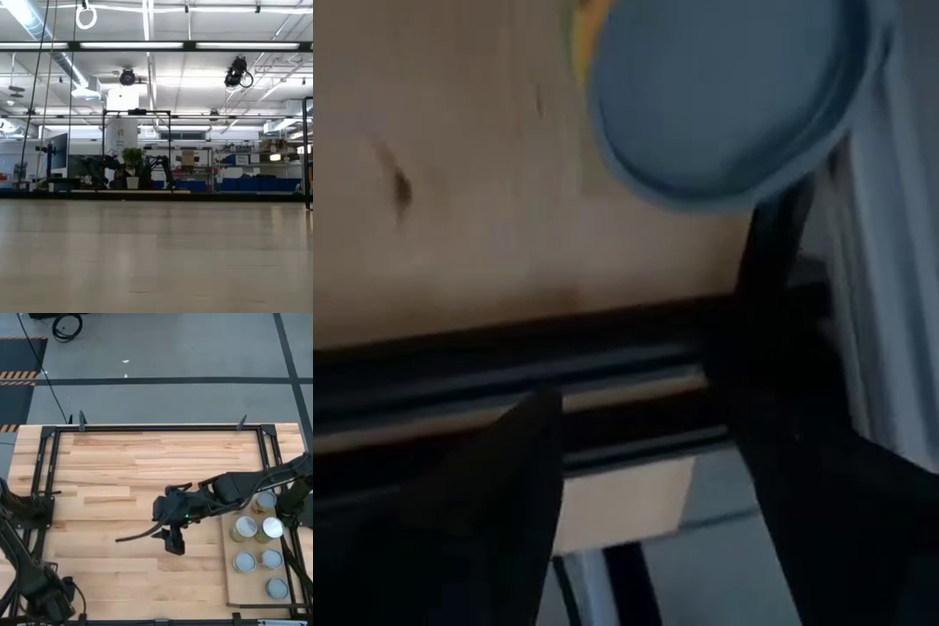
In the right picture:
The black frame rail at (366, 392) lies roughly 0.131 metres from the fingertips.
